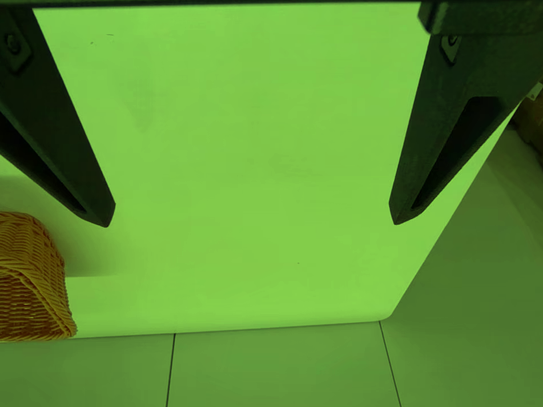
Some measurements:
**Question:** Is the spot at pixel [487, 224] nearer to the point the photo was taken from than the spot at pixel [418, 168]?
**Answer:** No

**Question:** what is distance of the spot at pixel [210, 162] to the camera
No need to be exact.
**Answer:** 0.39 m

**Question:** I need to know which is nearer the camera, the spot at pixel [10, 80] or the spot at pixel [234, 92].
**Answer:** The spot at pixel [10, 80]

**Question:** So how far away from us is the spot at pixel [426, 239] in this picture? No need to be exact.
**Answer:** 0.52 m

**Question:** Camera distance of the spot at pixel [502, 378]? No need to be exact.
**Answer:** 0.66 m

